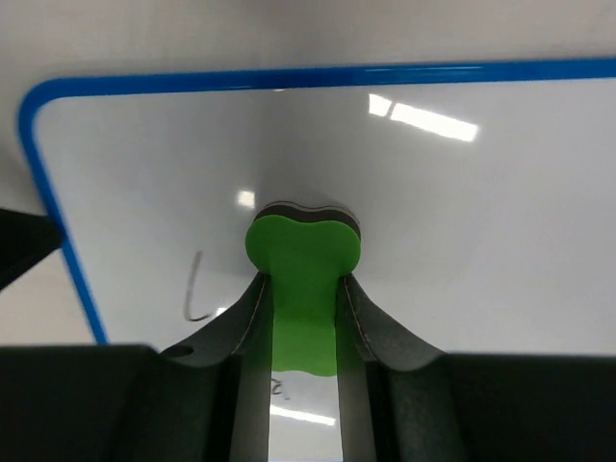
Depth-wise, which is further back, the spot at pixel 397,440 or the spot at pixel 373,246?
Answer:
It would be the spot at pixel 373,246.
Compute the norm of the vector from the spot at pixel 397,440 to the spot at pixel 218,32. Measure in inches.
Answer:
Best guess: 5 inches.
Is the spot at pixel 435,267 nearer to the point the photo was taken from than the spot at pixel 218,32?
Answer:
No
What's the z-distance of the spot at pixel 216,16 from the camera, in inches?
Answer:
Maybe 5 inches.
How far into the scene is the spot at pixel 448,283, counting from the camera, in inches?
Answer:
Roughly 6 inches.
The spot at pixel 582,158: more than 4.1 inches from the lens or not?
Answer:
Yes
